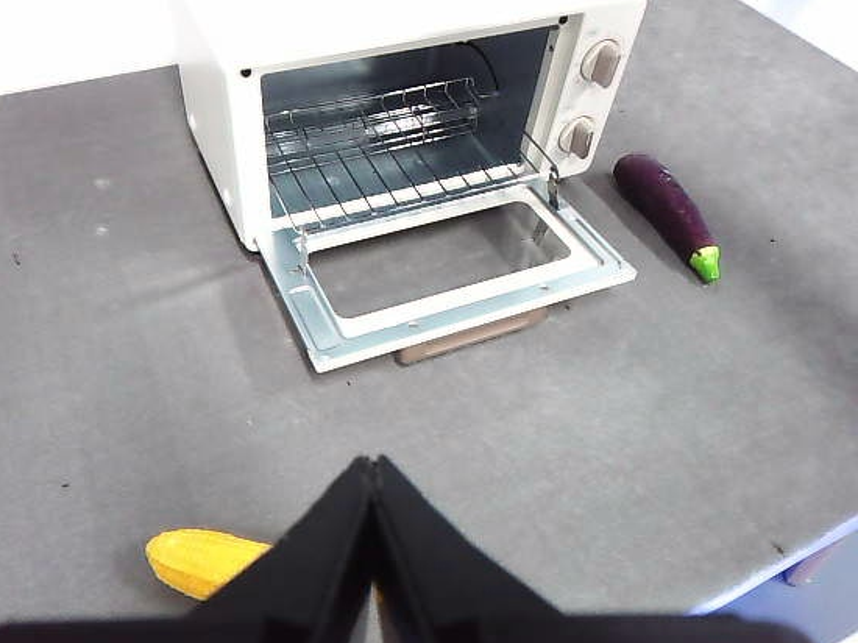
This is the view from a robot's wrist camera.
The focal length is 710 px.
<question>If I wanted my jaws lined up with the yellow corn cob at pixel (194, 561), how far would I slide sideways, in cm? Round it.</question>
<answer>11 cm to the left</answer>
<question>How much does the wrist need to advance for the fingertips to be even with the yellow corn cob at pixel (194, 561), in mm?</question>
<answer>Approx. 252 mm</answer>
